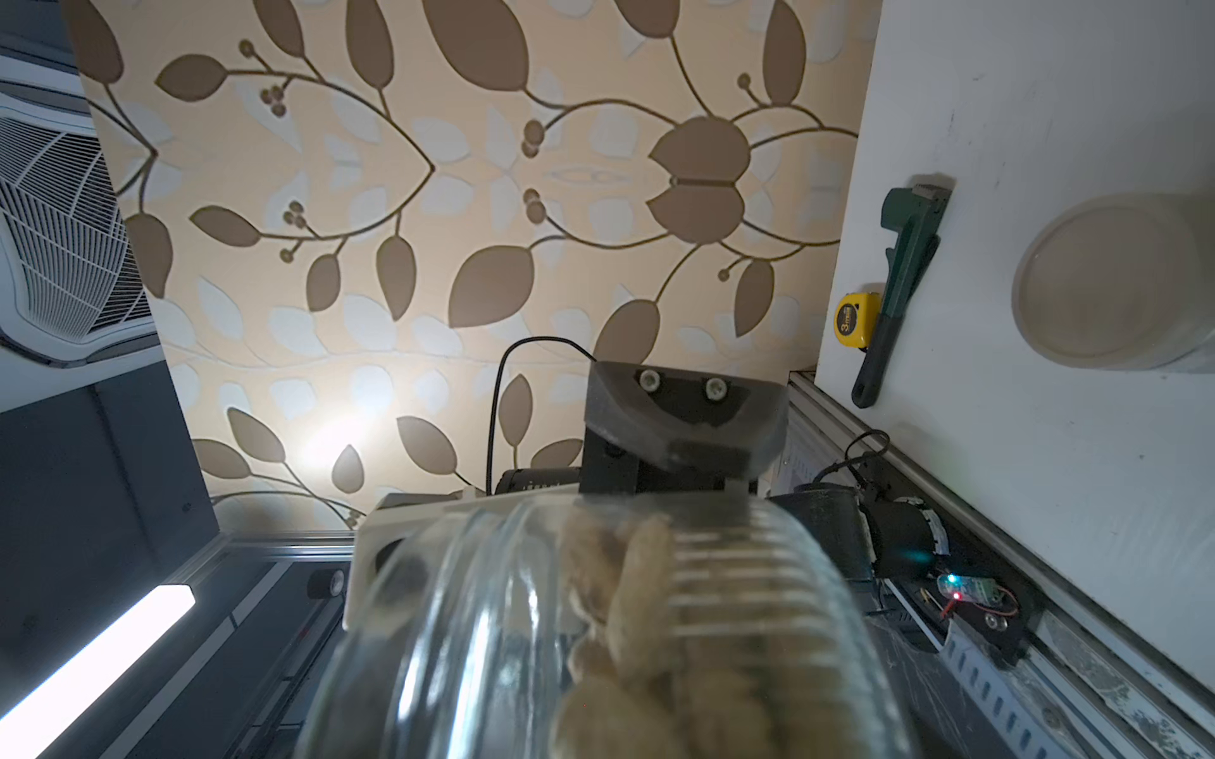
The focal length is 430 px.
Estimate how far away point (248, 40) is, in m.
0.52
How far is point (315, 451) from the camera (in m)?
0.72
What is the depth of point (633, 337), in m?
0.66
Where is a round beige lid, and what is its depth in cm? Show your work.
Position in the image: (1111, 267)
Endpoints: (1108, 197), (1108, 367)
Apparent span = 367 − 197 = 170 px
Real span ≈ 7.7 cm
Distance from the camera = focal length × real span / apparent span = 430 × 7.7 / 170 = 19.5 cm
